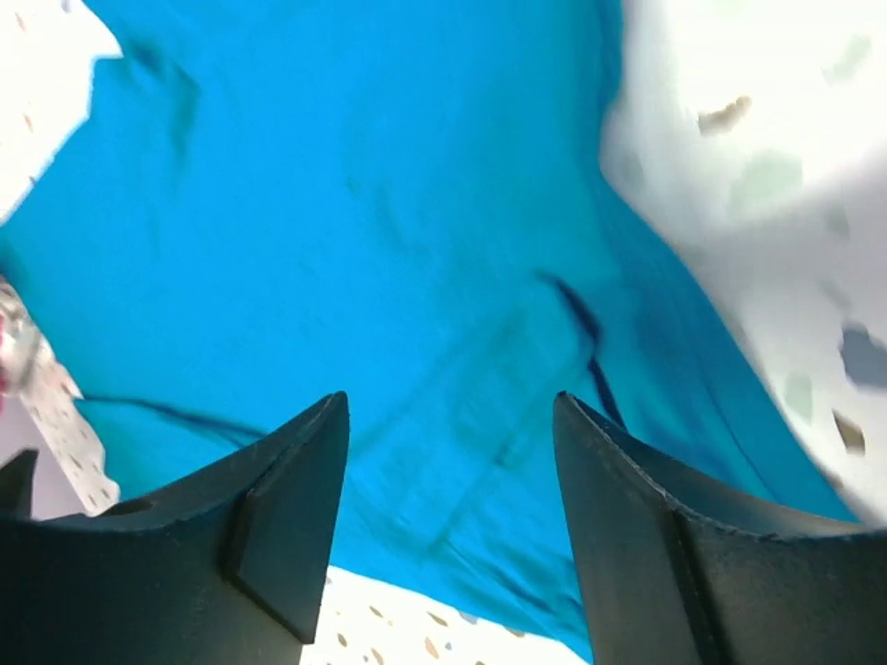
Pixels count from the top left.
forward gripper travel left to the cloth @ (361, 208) (inches): 4.3
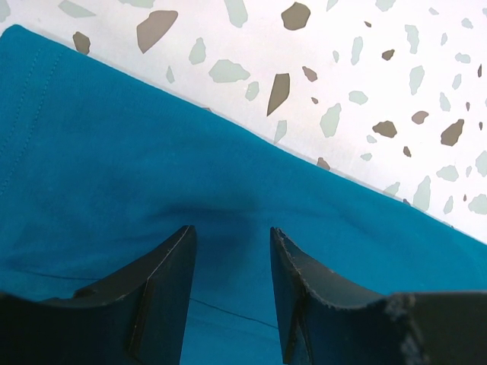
forward gripper travel left to the cloth @ (152, 167) (inches): 1.1
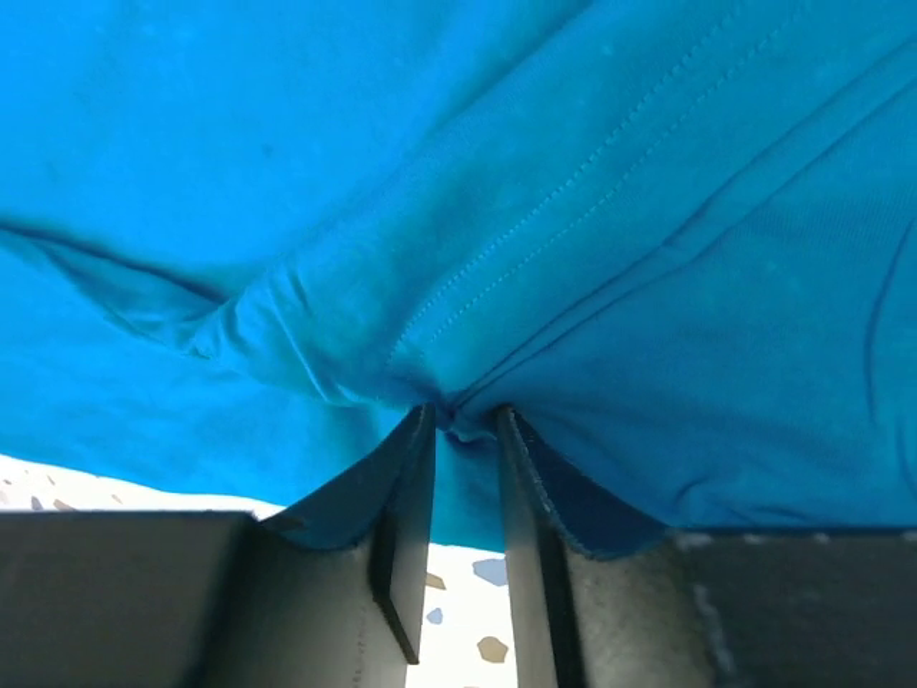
forward gripper travel left to the teal cloth @ (430, 144) (inches): 1.5
